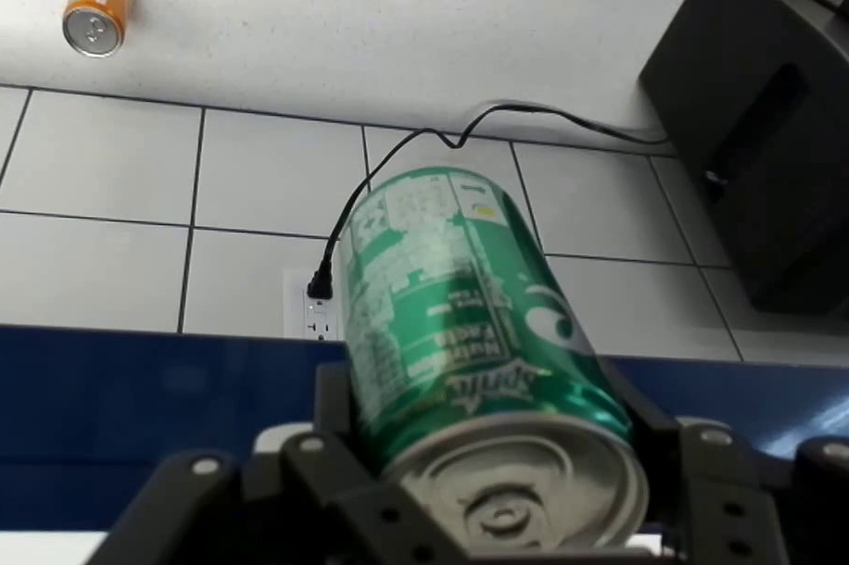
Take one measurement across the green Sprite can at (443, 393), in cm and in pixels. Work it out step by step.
True size ≈ 5.3 cm
Opposite edges: (362, 437), (576, 324)
Size in pixels = √((576 − 362)² + (437 − 324)²) = 242 px
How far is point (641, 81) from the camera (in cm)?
84.0
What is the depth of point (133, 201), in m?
0.734
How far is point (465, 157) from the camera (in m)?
0.876
